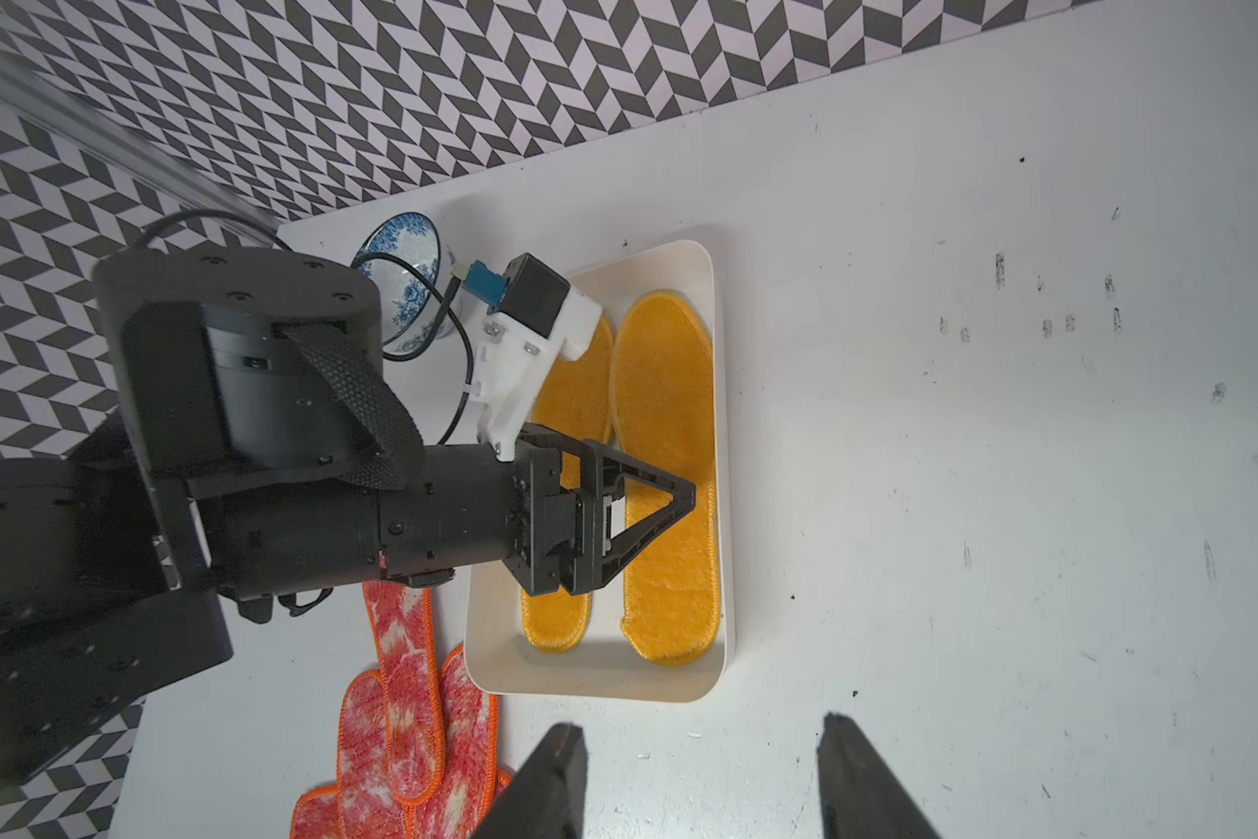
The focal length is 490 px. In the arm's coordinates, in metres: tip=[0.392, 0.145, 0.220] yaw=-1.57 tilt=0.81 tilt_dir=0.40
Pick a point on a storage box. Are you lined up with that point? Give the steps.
Storage box: at (596, 684)
Going straight down, the gripper lands at: (805, 649)
Gap right in the picture ≈ -0.120 m
Gap up in the picture ≈ -0.022 m
Picture right, in the arm's axes = (cos(yaw), sin(yaw)) = (cos(-1.57), sin(-1.57)) = (0.001, -1.000)
Picture up, in the arm's axes = (-sin(yaw), cos(yaw)) = (1.000, 0.001)
Move = gap right × picture right + gap up × picture up = -0.120 × (0.001, -1.000) + (-0.022) × (1.000, 0.001) = (-0.022, 0.120) m
Target = tip + move = (0.392, 0.145) + (-0.022, 0.120) = (0.370, 0.265) m
Distance to move = √((-0.022)² + 0.120²) = 0.122 m
Lined up (within 0.02 m)? 0.122 ≥ 0.02, so no
